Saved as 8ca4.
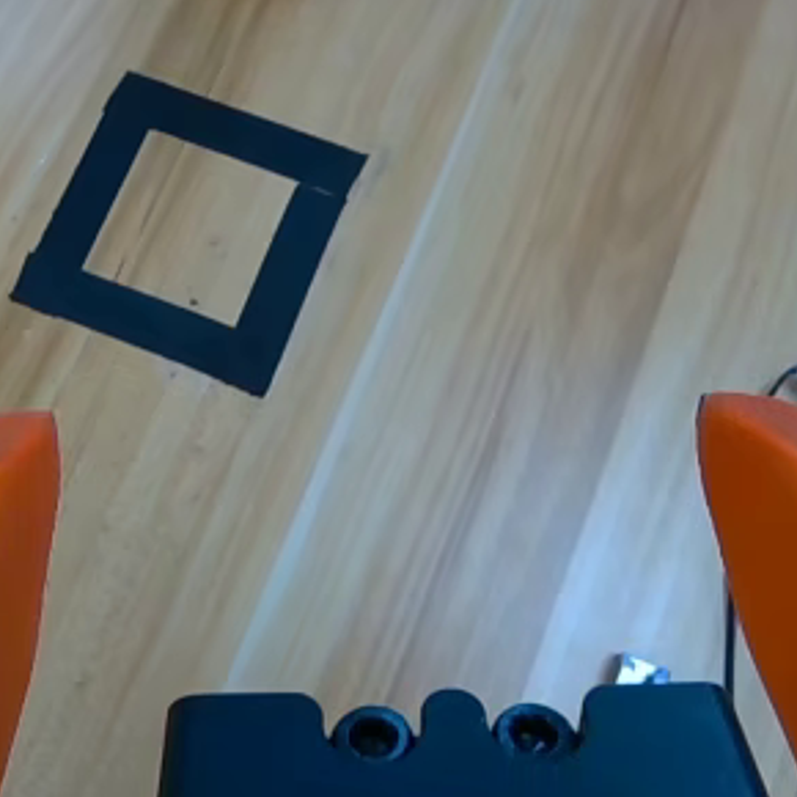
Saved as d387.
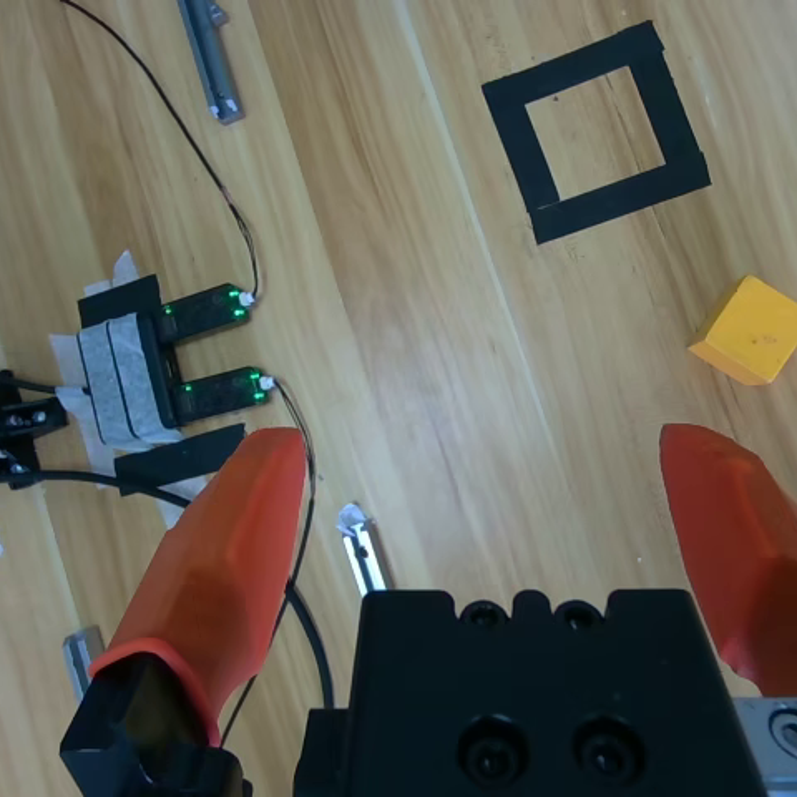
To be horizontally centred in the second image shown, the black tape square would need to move left.
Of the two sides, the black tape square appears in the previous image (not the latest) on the left.
